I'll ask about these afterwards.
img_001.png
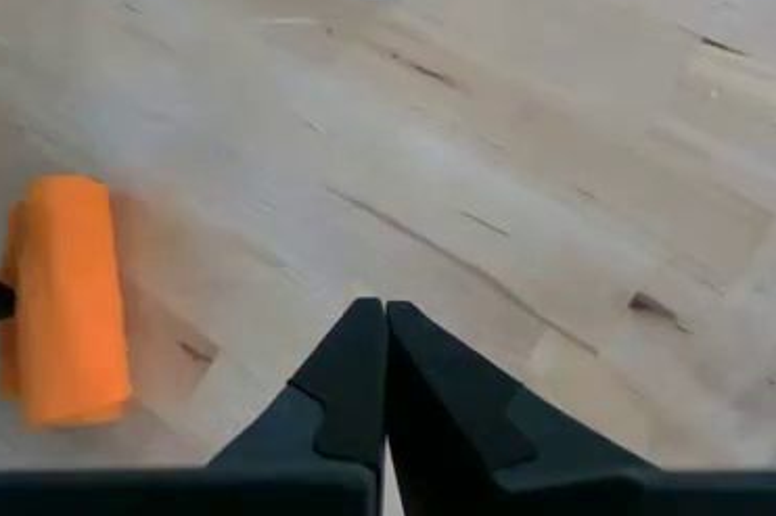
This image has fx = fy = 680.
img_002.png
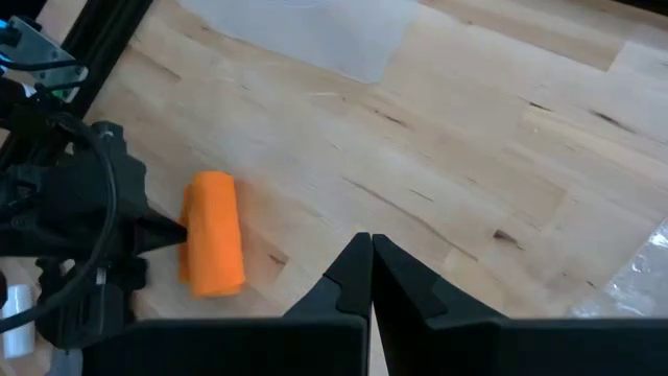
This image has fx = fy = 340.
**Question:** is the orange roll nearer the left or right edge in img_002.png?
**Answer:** left

